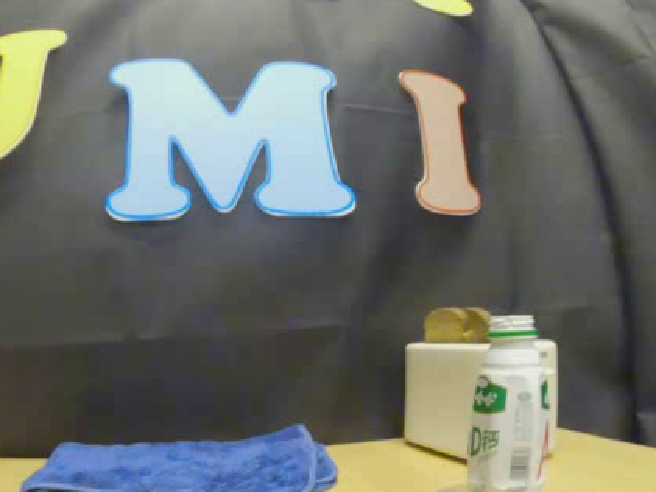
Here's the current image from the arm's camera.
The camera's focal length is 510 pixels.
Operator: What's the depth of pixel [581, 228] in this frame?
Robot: ~38 in
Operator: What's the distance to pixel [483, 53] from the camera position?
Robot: ~44 in
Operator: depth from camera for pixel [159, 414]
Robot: ~26 in
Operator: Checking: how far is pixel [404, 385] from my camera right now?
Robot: ~32 in
